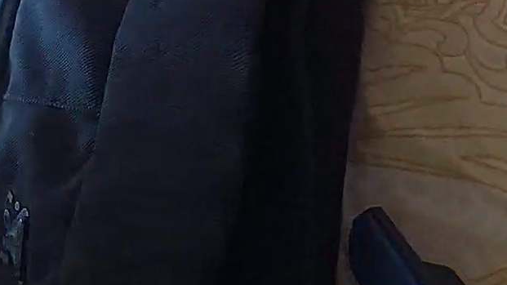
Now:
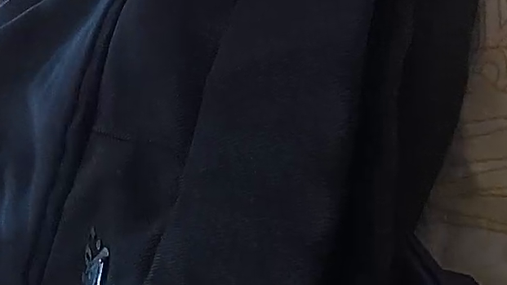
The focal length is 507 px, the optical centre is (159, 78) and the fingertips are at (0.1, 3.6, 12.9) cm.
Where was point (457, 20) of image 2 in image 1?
out of view
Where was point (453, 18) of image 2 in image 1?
out of view
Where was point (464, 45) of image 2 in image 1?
[359, 2]
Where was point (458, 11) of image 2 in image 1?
out of view
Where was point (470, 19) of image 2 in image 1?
out of view
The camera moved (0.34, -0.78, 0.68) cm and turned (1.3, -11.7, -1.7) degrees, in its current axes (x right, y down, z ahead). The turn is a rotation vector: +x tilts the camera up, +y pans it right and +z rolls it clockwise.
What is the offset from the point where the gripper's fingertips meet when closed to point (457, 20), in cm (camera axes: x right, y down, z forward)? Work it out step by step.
Match in image 1: out of view, so can't triangulate
Depth: about 10.9 cm
Right of the camera: about 7.4 cm
Down from the camera: about -1.4 cm
From the fingertips = (right, down, depth) - fingertips = (7.4, -1.4, 10.9) - (0.1, 3.6, 12.9) = (7.3, -5.0, -2.0) cm
Is that point where the fingertips would close? no
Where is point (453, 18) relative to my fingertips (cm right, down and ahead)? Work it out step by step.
Match in image 1: out of view, so can't triangulate
Depth: about 10.9 cm
Right of the camera: about 7.2 cm
Down from the camera: about -1.5 cm
From the fingertips = (right, down, depth) - fingertips = (7.2, -1.5, 10.9) - (0.1, 3.6, 12.9) = (7.1, -5.1, -2.0) cm
Is that point where the fingertips would close? no
